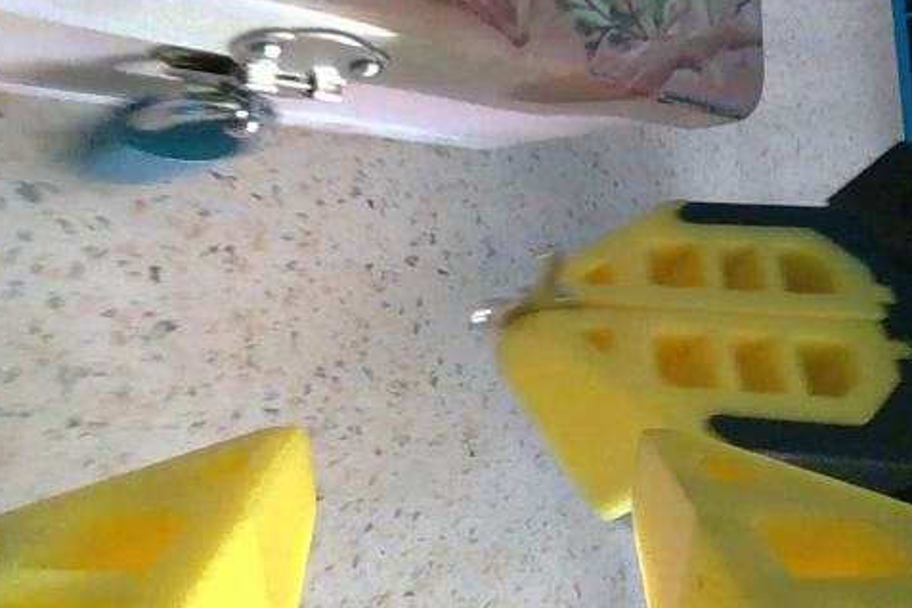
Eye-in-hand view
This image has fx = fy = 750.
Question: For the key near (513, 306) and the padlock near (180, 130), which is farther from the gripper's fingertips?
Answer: The padlock.

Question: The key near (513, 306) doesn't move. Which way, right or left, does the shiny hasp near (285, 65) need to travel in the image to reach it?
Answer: Right.

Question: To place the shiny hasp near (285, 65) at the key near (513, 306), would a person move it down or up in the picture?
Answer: Down.

